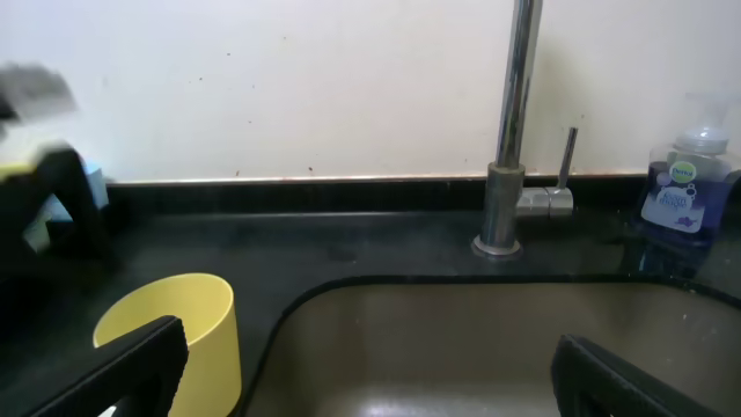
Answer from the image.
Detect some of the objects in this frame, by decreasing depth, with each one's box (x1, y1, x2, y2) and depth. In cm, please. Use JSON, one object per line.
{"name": "metal sink", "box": [247, 284, 741, 417], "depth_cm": 39.8}
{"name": "soap dispenser bottle", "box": [633, 94, 741, 248], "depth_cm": 39.3}
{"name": "metal faucet", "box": [474, 0, 578, 258], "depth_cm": 37.7}
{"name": "yellow cup", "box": [94, 273, 241, 417], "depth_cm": 22.2}

